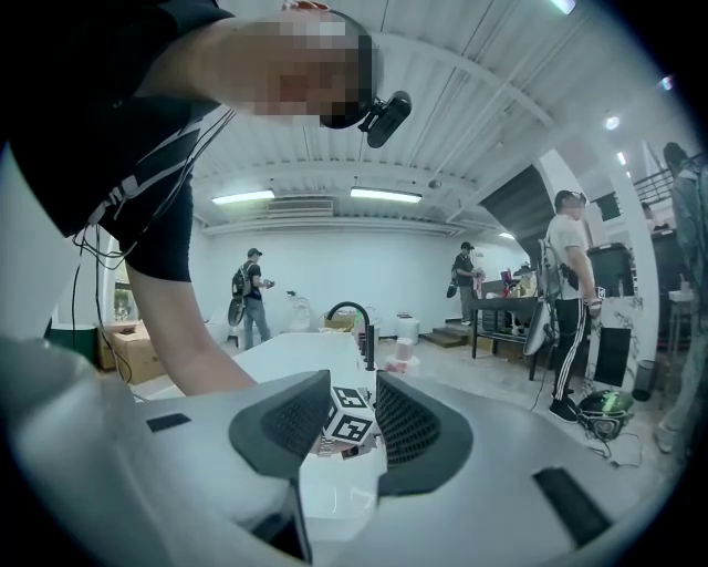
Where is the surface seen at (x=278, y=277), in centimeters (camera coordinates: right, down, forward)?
(-167.5, -13.7, 344.6)

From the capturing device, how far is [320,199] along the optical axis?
2.873m

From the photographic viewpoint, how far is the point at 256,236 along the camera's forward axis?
3.462 metres

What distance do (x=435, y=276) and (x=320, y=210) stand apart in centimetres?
299.2

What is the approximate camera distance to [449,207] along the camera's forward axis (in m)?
3.009

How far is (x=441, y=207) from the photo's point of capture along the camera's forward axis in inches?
124.05

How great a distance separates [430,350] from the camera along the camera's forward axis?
2691 millimetres

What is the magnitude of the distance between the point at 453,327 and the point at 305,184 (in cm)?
422.8

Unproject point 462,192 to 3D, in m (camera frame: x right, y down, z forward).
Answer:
(2.082, -1.767, 2.647)

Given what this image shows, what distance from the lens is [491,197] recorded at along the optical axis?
2.404 meters

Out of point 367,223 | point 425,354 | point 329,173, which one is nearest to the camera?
point 329,173

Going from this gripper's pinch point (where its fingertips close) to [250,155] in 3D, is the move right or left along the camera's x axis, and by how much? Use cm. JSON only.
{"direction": "left", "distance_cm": 148.0}

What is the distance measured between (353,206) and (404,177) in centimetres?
135.9

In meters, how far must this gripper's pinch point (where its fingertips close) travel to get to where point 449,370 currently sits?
2.388

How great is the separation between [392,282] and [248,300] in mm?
2838

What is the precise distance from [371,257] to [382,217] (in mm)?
1009

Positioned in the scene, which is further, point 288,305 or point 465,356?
point 288,305

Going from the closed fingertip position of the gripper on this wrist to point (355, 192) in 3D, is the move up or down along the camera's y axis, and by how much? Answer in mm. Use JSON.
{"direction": "up", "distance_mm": 1467}

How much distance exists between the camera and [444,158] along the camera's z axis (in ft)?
6.432

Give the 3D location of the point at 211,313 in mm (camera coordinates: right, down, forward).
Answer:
(-3379, 715, 3192)

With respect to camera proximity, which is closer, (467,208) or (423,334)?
(467,208)

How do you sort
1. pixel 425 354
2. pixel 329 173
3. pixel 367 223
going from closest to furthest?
pixel 329 173, pixel 425 354, pixel 367 223

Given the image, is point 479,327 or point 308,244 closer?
point 479,327

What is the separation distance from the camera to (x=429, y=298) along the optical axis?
3.745 m

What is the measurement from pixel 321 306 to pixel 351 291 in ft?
2.328

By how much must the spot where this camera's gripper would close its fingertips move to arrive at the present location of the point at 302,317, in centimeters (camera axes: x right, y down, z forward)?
(-104.2, 62.0, 311.1)

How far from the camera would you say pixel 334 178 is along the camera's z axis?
2.501m
